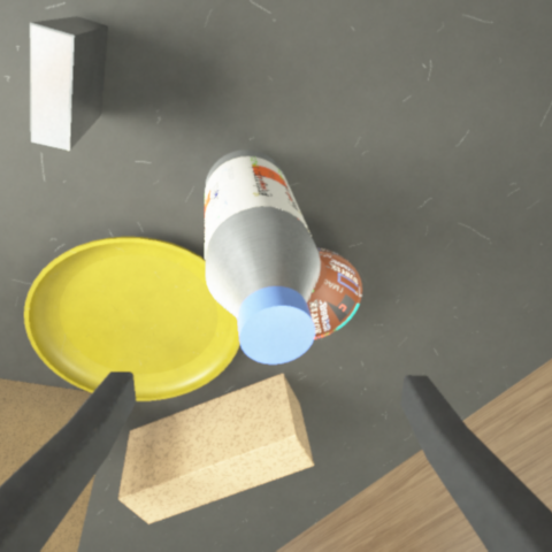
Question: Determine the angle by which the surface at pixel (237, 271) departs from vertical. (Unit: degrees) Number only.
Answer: 26

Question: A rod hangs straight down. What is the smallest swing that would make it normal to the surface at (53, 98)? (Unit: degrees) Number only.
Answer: 0

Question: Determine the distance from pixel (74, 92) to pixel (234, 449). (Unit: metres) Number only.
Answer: 0.286

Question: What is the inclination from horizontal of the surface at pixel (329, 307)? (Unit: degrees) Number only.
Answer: 58

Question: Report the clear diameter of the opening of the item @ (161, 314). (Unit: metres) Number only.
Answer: 0.156

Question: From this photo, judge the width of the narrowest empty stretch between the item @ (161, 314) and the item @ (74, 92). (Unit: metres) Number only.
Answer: 0.076

